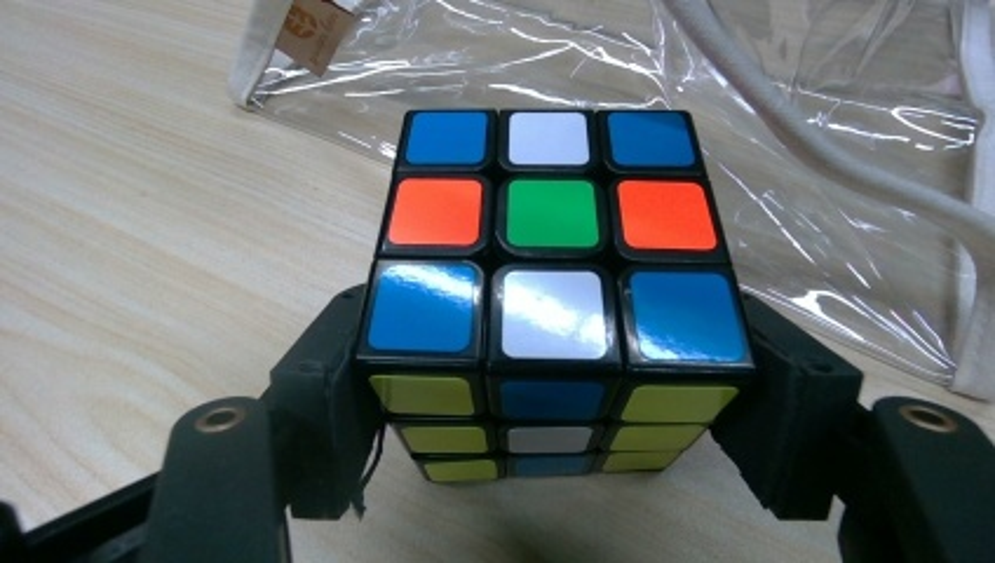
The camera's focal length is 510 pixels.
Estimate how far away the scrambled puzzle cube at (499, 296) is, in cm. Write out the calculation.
Real size ≈ 5.2 cm
Opposite edges: (367, 296), (738, 296)
Size in the image = 738 − 367 = 371 px
Distance = focal length × real size ÷ size in the image = 510 × 5.2 ÷ 371 = 7.1 cm
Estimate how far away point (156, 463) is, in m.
0.119
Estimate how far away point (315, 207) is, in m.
0.164
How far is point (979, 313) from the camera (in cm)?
12.4
